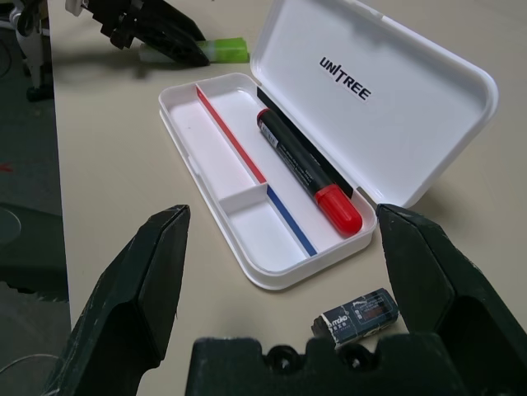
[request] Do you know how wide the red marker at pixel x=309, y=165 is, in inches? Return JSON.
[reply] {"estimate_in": 0.7}
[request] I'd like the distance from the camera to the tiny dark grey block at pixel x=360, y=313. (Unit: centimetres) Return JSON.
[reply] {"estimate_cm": 15.8}
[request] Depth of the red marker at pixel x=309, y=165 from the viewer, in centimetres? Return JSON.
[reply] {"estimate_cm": 22.1}
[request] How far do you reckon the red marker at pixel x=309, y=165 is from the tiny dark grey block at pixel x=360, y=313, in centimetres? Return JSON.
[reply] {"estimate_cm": 10.2}
